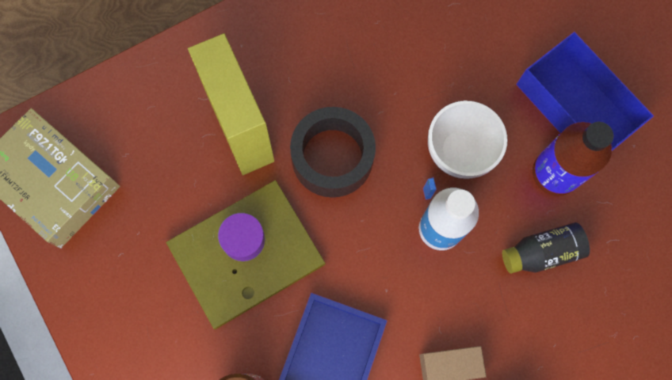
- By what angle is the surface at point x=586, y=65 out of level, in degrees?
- ~90 deg
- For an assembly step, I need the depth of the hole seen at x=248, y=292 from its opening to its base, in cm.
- ~0.8 cm
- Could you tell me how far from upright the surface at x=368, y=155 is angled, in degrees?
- ~89 deg
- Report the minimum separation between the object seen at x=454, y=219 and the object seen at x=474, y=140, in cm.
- ~3.2 cm
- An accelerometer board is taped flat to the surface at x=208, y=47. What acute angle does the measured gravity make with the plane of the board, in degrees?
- ~90 deg
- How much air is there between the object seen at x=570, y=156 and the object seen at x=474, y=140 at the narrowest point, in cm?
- ~4.7 cm
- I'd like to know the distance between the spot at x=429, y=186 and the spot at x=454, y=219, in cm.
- ~10.1 cm
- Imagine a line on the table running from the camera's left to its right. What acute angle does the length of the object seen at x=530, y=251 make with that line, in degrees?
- ~16 deg
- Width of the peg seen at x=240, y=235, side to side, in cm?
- ~5.3 cm
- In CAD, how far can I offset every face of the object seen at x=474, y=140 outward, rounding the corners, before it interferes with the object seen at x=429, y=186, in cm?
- ~1.9 cm
